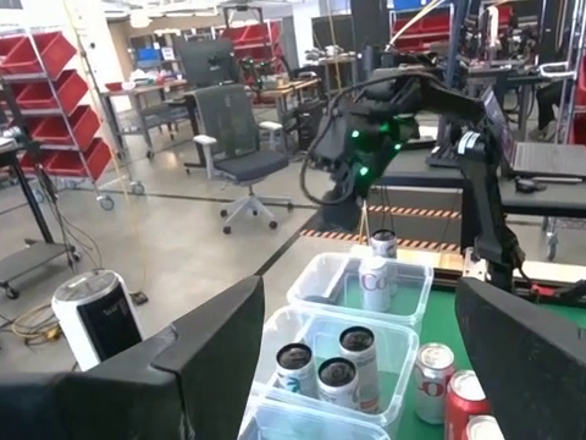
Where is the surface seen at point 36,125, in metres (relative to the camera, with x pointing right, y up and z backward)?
(-2.360, 0.873, -3.834)

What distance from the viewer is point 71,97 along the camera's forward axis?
366.5cm

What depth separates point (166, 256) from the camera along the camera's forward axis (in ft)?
10.483

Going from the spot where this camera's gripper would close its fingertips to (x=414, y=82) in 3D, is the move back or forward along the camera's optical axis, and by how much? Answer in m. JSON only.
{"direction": "forward", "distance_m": 0.405}

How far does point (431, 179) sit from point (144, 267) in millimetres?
2446

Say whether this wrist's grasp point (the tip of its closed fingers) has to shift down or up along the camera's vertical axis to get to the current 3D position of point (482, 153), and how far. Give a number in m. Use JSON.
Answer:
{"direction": "up", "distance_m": 0.138}

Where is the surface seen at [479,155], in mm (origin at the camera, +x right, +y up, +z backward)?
(332, 115, -680)

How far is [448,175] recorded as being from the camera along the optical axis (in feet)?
4.110

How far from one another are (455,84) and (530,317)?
1237 millimetres

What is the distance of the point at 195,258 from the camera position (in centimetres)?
308.6

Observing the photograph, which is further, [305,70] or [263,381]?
[305,70]

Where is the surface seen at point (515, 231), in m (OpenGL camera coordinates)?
(1.615, -0.084, -2.731)

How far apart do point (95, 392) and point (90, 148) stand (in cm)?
427.0

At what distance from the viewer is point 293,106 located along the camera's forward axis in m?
5.545

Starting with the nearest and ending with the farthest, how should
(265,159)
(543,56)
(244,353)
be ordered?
(244,353) < (265,159) < (543,56)

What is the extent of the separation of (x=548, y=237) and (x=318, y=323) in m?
2.428

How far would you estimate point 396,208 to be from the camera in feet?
11.038

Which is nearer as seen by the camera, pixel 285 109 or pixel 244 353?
pixel 244 353

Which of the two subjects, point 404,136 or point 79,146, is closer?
point 404,136

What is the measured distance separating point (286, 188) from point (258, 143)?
68.1 cm

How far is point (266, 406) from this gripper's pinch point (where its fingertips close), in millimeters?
486

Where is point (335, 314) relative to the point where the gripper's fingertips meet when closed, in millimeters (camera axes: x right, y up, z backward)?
(54, -142, -566)

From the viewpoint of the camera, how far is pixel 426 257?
1069mm

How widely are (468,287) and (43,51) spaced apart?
169.92 inches

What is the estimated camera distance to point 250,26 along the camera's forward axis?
17.966 feet

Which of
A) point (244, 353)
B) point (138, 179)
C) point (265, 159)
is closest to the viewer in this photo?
point (244, 353)

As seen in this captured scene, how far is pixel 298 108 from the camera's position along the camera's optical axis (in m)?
5.229
